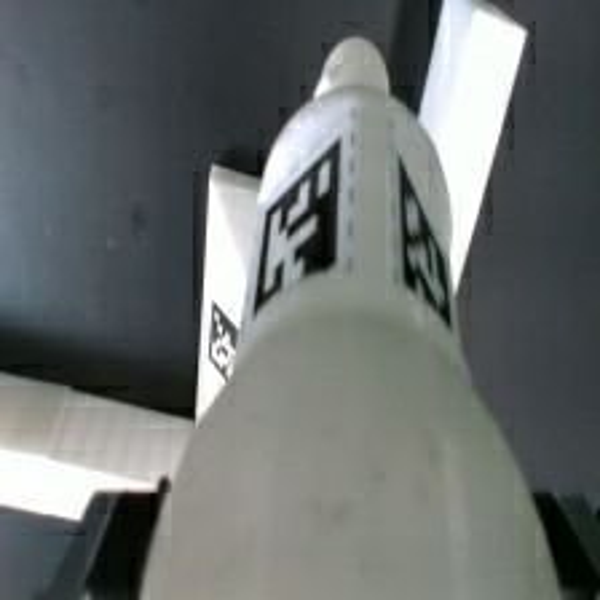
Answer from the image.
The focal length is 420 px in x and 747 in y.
From the camera's viewpoint, is the point at [558, 384] closer in than the point at [226, 199]? True or false?
Answer:
False
Give me the depth of the point at [22, 79].
Answer:
Approximately 17.7 centimetres
At what distance from the camera does the point at [539, 89] appear?
Answer:
Approximately 19.3 centimetres
Could you estimate how far the point at [159, 317] is from the camera?
Answer:
Approximately 21.4 centimetres
How far does the point at [226, 301] lie from the point of view of this shot?
Answer:
Approximately 19.0 centimetres
How far from the point at [558, 384] is the point at [159, 317]?
Answer:
Approximately 22.3 centimetres
What is the depth value of the point at [156, 119]?
Answer:
Approximately 18.6 centimetres
